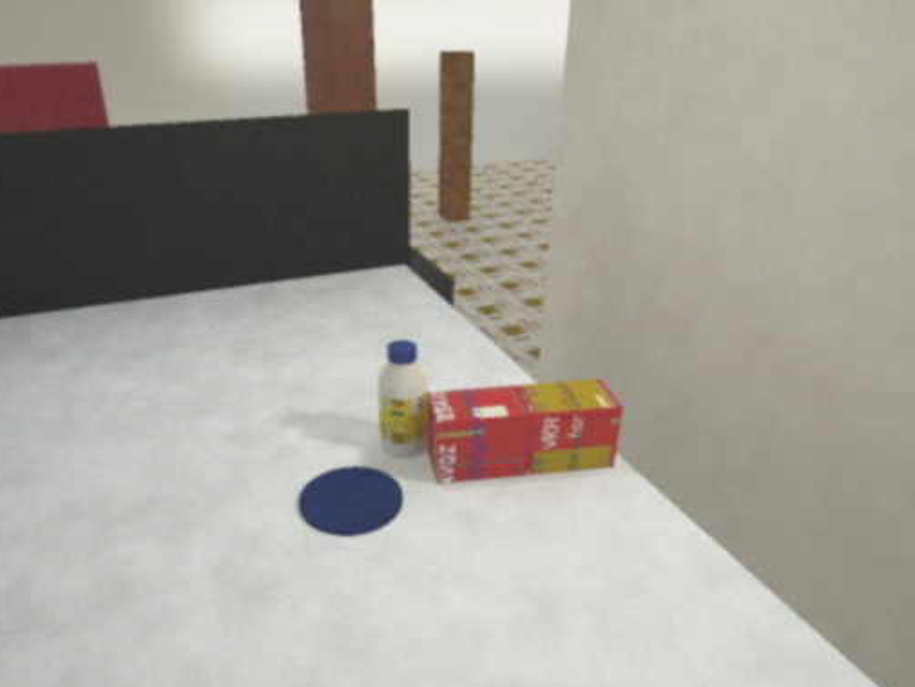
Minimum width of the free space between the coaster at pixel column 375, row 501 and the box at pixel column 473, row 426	4cm
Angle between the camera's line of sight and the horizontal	26°
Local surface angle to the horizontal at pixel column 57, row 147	90°
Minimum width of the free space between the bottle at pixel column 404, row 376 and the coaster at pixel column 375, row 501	3cm
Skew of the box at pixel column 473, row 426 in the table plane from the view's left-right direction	12°
